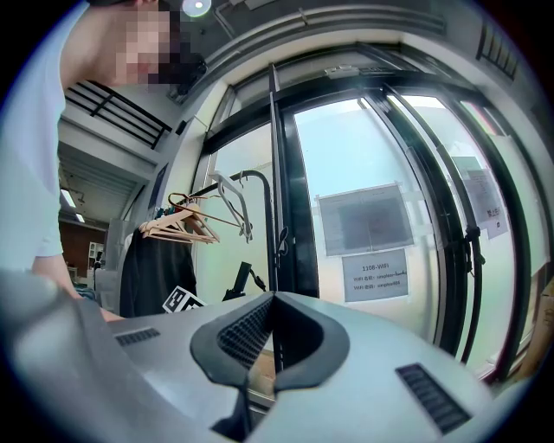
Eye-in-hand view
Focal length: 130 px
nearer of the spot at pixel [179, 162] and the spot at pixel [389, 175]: spot at pixel [389, 175]
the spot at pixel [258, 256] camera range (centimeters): 75
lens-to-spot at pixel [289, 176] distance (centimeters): 75
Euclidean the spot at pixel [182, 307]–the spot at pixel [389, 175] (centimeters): 93
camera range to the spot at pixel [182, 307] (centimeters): 20
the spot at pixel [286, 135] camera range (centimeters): 85
